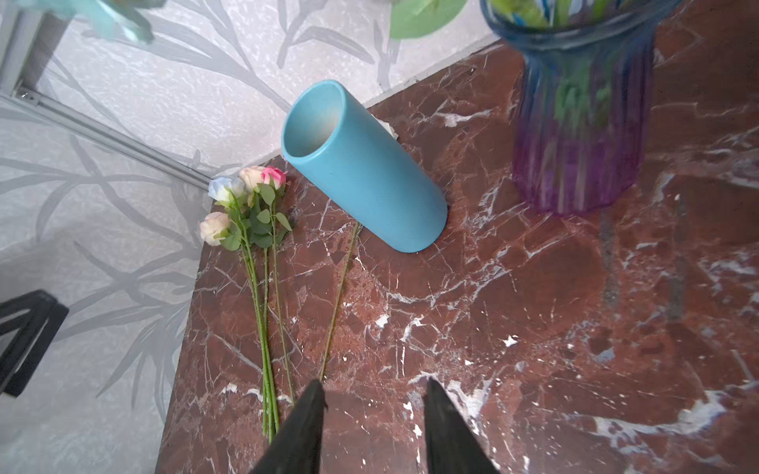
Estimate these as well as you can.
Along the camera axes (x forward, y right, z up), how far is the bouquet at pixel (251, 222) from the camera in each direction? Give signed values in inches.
(22.4, -9.9, 1.2)

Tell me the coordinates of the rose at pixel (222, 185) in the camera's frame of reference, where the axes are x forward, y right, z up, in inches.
(22.1, -12.1, 4.2)

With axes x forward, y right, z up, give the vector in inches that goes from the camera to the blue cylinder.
(7.8, -0.9, 2.6)

